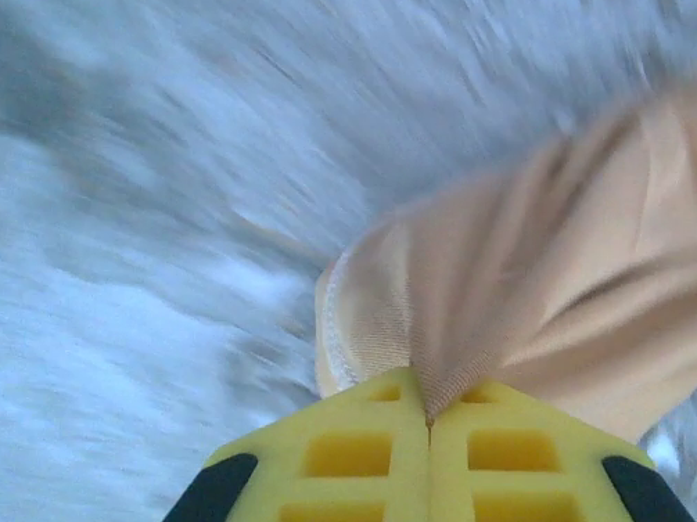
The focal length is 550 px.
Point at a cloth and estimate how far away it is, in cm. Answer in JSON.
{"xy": [585, 274], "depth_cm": 27.9}
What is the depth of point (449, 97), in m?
0.301
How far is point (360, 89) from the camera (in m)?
0.288
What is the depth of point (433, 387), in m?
0.081
